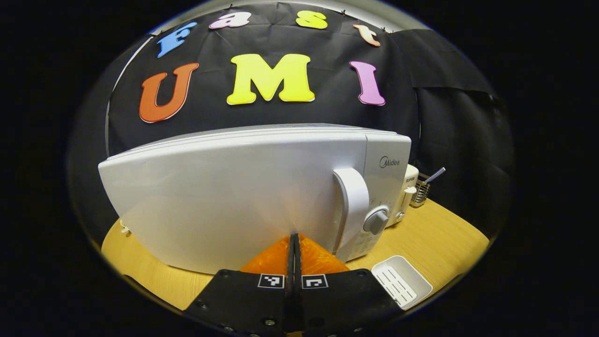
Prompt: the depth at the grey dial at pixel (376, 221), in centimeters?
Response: 15.0 cm

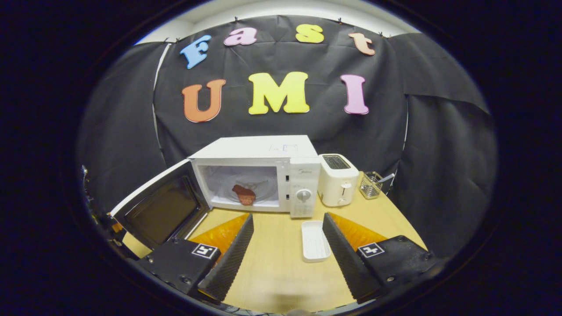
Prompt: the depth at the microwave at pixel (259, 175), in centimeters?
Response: 66.2 cm

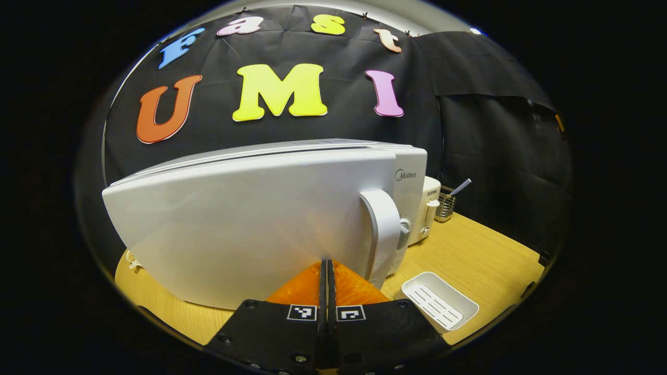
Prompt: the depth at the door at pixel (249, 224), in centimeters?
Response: 10.4 cm

